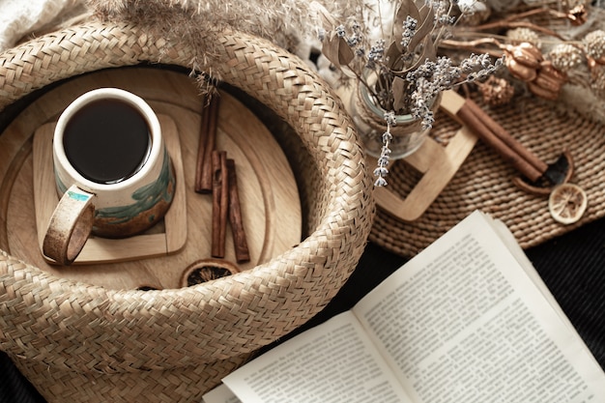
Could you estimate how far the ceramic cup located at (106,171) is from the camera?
820 mm
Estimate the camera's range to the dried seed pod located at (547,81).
964 mm
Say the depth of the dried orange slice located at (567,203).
984 mm
